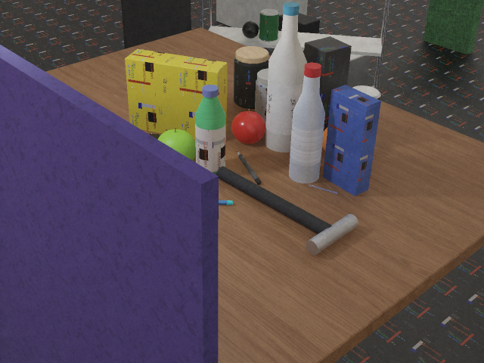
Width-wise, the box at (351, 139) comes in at 0.3 ft.
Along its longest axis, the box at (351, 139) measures 0.6 ft.
